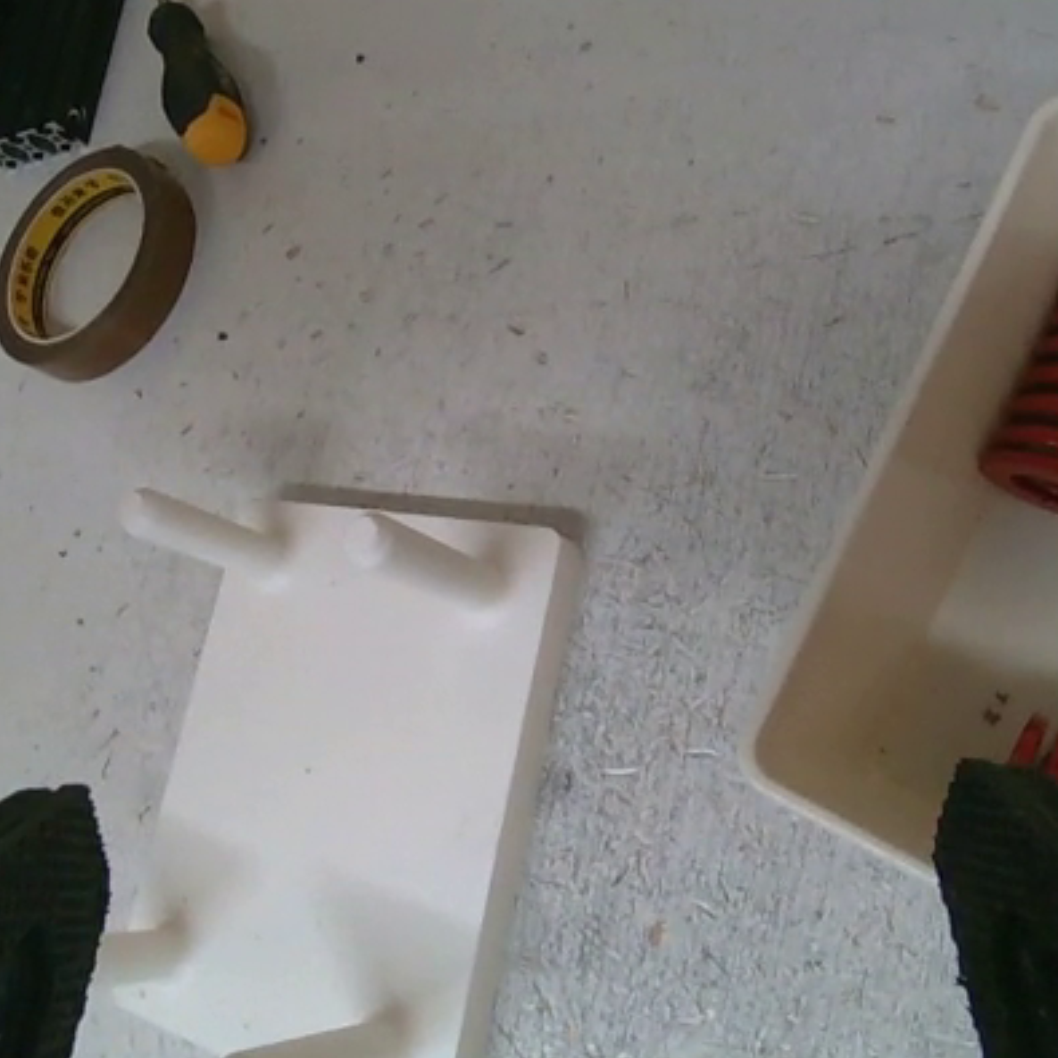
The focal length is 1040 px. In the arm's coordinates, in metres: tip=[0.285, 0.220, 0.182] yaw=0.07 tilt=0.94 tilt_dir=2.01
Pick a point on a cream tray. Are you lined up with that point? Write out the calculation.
Cream tray: at (820, 745)
Where the gripper would land, going straight down: (844, 867)
Gap right in the image: about 0.005 m (measured in the arm's xy plane; from this camera angle, the point appears left of the landing spot)
Gap up in the image: about 0.022 m
Image right, in the arm's axes = (cos(yaw), sin(yaw)) = (cos(0.07), sin(0.07)) = (0.998, 0.070)
Image up, in the arm's axes = (-sin(yaw), cos(yaw)) = (-0.070, 0.998)
Move = gap right * image right + gap up * image up = 0.005 * (0.998, 0.070) + 0.022 * (-0.070, 0.998) = (0.003, 0.022) m
Target = tip + move = (0.285, 0.220) + (0.003, 0.022) = (0.288, 0.242) m
Length of the move = sqrt(0.003^2 + 0.022^2) = 0.022 m
Lined up (within 0.02 m)? 0.022 >= 0.02, so no
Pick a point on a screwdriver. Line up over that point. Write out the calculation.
Screwdriver: at (186, 62)
Where the gripper would land, going straight down: (844, 867)
Gap right in the image: about -0.215 m
Gap up in the image: about 0.306 m
Image right, in the arm's axes = (cos(yaw), sin(yaw)) = (cos(0.07), sin(0.07)) = (0.998, 0.070)
Image up, in the arm's axes = (-sin(yaw), cos(yaw)) = (-0.070, 0.998)
Move = gap right * image right + gap up * image up = -0.215 * (0.998, 0.070) + 0.306 * (-0.070, 0.998) = (-0.236, 0.290) m
Target = tip + move = (0.285, 0.220) + (-0.236, 0.290) = (0.049, 0.510) m
Length of the move = sqrt((-0.236)^2 + 0.290^2) = 0.374 m
Lined up already (within 0.02 m)? 0.374 >= 0.02, so no
